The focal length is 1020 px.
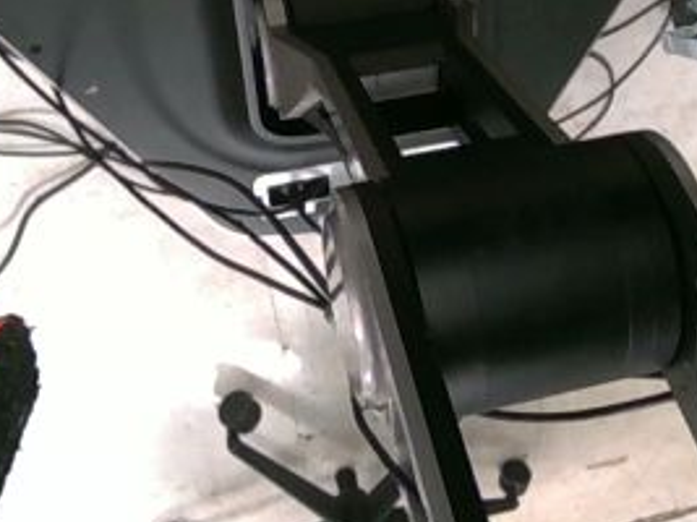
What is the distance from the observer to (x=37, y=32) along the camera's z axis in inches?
32.54

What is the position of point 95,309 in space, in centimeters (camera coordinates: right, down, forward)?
(-36.2, 6.6, 149.7)

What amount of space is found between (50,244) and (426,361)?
1.06m

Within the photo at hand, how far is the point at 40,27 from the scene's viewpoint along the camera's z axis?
82.4 centimetres

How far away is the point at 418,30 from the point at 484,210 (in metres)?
0.32

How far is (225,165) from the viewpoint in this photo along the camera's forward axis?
0.95 metres

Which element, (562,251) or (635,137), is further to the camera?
(635,137)

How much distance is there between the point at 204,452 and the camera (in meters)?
1.79

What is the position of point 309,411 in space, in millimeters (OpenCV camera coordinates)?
(-64, 251, 1779)

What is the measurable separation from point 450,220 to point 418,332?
0.06 meters

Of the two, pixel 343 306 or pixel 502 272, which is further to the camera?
pixel 343 306

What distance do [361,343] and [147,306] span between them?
3.590 feet

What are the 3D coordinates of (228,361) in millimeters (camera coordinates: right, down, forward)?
(-187, 154, 1645)

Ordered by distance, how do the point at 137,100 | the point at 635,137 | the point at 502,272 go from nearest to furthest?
the point at 502,272
the point at 635,137
the point at 137,100

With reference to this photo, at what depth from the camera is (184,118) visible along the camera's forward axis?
2.981ft

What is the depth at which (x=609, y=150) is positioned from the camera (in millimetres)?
491

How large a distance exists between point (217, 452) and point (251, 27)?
43.55 inches

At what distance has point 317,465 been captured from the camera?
189.3 cm

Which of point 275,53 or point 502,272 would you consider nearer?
point 502,272

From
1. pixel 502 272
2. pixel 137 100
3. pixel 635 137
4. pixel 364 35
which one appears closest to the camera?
pixel 502 272

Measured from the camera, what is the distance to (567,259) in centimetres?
46.3

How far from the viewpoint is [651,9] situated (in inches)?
51.98

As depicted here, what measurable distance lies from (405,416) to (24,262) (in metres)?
1.09
